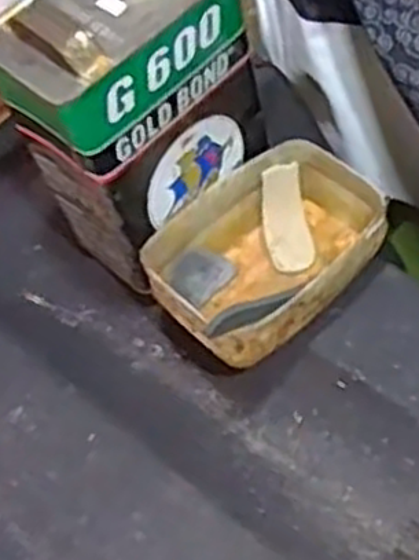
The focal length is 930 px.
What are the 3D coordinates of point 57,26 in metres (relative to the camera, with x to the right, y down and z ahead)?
(-0.101, -0.169, 0.621)

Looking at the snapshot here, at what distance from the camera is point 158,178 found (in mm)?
704

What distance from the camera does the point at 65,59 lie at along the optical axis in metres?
0.602

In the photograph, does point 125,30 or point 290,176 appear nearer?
point 125,30

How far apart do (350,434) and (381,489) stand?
0.153ft

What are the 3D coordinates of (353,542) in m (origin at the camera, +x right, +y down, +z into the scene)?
(0.103, 0.186, 0.666)

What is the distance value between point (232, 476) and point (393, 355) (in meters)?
0.151

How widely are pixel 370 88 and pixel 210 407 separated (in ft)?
1.425

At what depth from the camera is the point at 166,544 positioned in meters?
0.662

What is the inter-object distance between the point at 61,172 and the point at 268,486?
281mm

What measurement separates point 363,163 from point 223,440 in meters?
0.439

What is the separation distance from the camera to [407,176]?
3.472 feet

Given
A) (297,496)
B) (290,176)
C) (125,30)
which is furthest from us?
(290,176)

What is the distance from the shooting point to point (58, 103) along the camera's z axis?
59.7cm

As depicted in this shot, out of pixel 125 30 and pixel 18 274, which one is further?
pixel 18 274

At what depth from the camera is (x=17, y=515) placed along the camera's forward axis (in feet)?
2.294

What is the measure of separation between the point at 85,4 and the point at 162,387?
0.310 meters

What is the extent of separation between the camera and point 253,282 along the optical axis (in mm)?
778

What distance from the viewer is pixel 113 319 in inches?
31.75

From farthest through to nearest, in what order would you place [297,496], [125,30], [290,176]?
1. [290,176]
2. [297,496]
3. [125,30]

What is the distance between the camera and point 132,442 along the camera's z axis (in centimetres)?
71.8

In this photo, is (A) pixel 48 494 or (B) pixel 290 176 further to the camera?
(B) pixel 290 176

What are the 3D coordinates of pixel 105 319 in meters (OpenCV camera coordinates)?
(-0.089, 0.033, 0.810)
